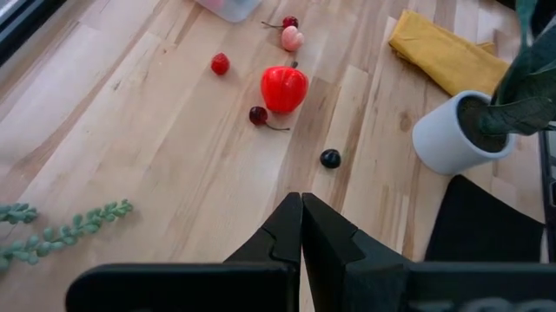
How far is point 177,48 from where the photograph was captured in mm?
359

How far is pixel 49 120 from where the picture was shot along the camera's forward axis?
29.0 cm

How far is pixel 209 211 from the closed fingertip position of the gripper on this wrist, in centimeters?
21.3

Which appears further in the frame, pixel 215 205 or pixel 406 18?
pixel 406 18

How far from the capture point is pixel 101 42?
1.095 feet

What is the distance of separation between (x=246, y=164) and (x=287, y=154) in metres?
0.05

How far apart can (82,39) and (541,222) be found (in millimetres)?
671

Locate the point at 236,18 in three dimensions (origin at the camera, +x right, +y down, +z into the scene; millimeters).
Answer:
(-61, -198, 396)

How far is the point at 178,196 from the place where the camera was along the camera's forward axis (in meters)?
0.30

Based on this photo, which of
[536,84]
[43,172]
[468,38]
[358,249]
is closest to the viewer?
[358,249]

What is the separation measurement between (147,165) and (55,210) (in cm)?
9.0

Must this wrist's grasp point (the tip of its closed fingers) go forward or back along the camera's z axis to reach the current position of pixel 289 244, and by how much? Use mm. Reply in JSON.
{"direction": "back", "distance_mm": 44}

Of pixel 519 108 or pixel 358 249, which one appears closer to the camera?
pixel 358 249

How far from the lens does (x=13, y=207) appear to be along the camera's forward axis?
23.3 centimetres

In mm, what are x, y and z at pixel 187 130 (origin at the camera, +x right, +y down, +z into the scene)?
(-107, -32, 325)

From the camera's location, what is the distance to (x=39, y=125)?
286mm

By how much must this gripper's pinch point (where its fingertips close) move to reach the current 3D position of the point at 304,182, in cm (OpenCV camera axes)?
(2.0, 1.0, 23.2)

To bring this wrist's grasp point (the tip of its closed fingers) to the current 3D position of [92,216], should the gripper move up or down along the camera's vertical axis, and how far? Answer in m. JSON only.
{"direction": "down", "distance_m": 0.036}

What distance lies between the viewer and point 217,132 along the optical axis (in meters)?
0.33

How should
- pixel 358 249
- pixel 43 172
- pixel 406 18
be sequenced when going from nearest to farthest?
1. pixel 358 249
2. pixel 43 172
3. pixel 406 18

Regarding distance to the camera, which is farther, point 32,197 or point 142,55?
point 142,55

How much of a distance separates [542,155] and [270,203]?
0.47 metres

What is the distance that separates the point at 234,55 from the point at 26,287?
325mm

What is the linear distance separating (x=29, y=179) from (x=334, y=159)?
0.32 metres

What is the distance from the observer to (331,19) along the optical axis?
448 mm

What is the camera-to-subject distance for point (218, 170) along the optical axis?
1.046ft

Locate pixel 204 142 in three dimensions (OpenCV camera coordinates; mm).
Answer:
(-87, -18, 325)
